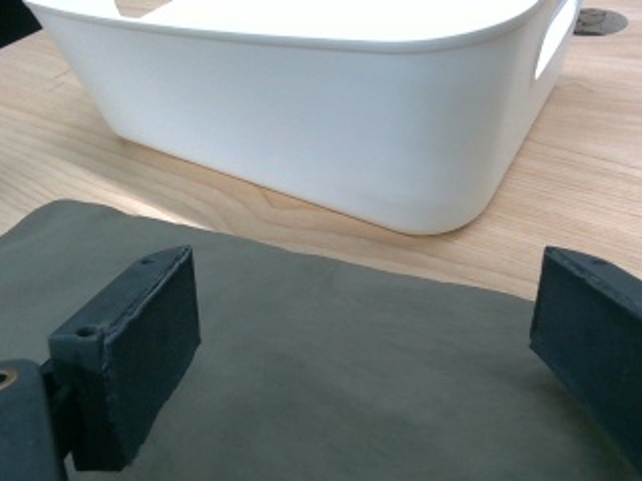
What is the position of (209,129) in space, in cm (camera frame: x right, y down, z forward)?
(-5.7, -5.7, 22.4)

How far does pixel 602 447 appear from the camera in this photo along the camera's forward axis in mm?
107

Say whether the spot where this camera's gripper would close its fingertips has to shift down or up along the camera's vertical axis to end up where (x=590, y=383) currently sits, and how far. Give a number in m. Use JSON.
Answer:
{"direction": "down", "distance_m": 0.021}

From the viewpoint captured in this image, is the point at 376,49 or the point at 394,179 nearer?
the point at 376,49

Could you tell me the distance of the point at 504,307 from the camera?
0.154 metres

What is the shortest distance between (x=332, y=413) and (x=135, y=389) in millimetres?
79

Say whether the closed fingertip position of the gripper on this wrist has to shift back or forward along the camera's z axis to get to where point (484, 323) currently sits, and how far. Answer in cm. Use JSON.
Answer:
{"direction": "forward", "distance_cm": 4.0}

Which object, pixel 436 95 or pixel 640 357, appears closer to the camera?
pixel 640 357

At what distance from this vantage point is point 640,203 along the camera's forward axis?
0.194 m

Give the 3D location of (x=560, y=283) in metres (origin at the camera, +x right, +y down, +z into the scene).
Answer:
(0.049, 0.009, 0.088)

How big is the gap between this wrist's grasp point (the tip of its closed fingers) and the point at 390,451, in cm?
5.9

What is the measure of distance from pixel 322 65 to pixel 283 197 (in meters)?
0.095

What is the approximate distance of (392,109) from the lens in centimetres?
15.2

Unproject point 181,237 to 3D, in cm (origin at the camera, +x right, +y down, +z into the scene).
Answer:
(-6.6, -0.1, 20.7)

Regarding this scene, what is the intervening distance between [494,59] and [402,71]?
2.9cm

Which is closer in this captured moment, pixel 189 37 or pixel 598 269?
pixel 598 269

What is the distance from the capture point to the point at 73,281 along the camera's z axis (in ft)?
0.641

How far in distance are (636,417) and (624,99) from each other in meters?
0.243

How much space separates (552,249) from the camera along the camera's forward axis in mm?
94

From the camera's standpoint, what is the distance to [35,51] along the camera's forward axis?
0.468 meters

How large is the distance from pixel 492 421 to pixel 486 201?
0.100 meters

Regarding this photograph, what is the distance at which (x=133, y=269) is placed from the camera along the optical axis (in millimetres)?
88

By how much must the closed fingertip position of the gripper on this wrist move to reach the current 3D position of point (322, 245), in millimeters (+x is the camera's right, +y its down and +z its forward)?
(-10, -4, 95)

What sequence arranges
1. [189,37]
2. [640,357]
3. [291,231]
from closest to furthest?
[640,357] → [189,37] → [291,231]

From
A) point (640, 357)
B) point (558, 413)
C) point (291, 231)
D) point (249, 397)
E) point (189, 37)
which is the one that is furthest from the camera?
point (291, 231)

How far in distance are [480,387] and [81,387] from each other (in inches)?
4.48

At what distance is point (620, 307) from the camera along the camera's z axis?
0.073 metres
